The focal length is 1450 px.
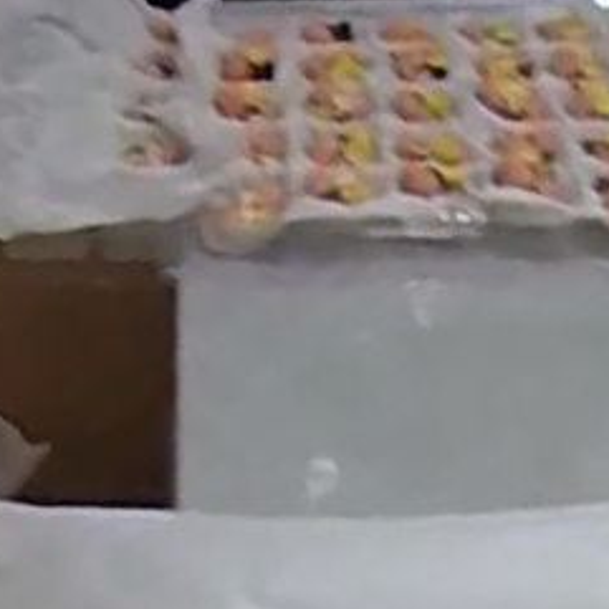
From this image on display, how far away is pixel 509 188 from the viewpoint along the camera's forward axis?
677 mm

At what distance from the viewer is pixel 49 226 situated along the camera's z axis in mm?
641

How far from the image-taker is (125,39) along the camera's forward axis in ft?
2.683

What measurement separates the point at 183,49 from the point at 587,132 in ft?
0.771

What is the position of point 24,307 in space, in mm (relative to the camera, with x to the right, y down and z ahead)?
(-165, 1, 861)

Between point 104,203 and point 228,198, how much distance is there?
6.5cm

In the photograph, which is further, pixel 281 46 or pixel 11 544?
pixel 281 46

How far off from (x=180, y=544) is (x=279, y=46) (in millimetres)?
398

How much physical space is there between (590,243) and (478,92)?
13.5cm

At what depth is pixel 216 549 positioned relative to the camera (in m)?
0.470

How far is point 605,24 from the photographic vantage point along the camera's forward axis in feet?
2.761

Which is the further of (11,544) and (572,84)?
(572,84)

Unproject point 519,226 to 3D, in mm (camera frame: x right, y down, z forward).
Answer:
(100, -37, 675)

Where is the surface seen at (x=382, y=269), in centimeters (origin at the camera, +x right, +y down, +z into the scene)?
(3.6, -1.7, 66.9)

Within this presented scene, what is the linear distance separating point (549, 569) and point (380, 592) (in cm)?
5.7

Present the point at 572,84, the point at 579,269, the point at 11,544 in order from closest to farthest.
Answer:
the point at 11,544, the point at 579,269, the point at 572,84

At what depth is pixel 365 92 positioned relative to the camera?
767mm

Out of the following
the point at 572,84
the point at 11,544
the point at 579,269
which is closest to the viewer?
the point at 11,544

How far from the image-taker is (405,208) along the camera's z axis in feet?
2.194

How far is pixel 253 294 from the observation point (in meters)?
0.664

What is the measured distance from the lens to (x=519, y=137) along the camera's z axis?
28.50 inches

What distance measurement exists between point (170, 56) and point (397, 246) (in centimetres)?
21.0
